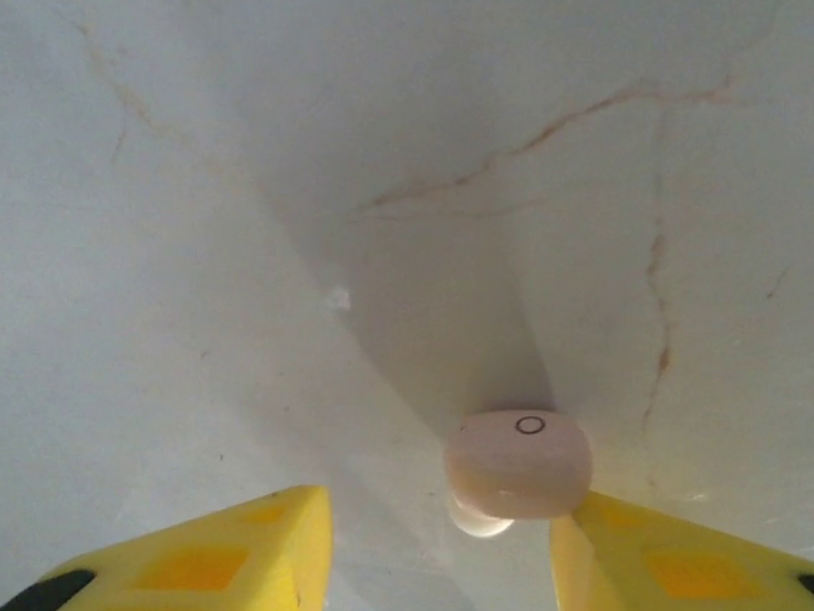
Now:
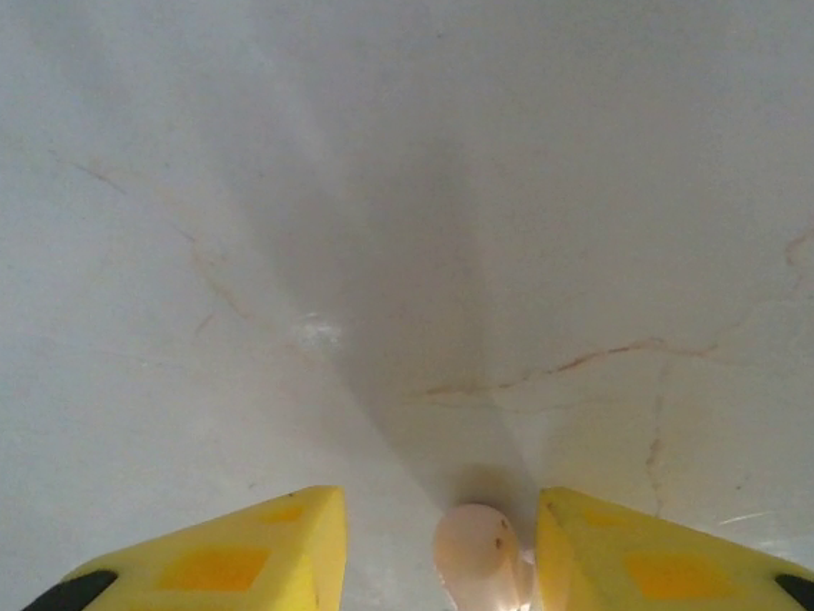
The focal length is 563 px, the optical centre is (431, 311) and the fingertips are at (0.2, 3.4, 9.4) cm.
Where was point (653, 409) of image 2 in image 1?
[651, 192]
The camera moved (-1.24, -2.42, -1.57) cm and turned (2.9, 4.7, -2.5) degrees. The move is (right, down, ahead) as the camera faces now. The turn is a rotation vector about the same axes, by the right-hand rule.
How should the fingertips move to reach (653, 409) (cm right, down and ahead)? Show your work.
Same point in image 1: (651, 192)
Lens distortion: small
Without the rotation = (651, 192) rotated by (-2.9, -4.7, 2.5) degrees = (602, 233)
Shift in y = 233 − 409 = -176 px
Pixels from centre = 233 − 311 = -78 px
Depth = (focal length × move down − pixels from centre × move ahead) ÷ shift = (563 × (-2.42) − (-78) × (-1.57)) ÷ (-176) = (-1362.46 − 122.46) ÷ (-176) = -1484.92 ÷ (-176) = 8.4 cm
Right of the camera = (x − centre x) × depth ÷ focal length = (653 − 431) × 8.4 ÷ 563 = 3.3 cm
Down from the camera = (y − centre y) × depth ÷ focal length = (409 − 311) × 8.4 ÷ 563 = 1.5 cm
From the fingertips = (right, down, depth) − fingertips = (3.3, 1.5, 8.4) − (0.2, 3.4, 9.4) = (3.1, -1.9, -1.0) cm
Would the fingertips close on that exact spot? no
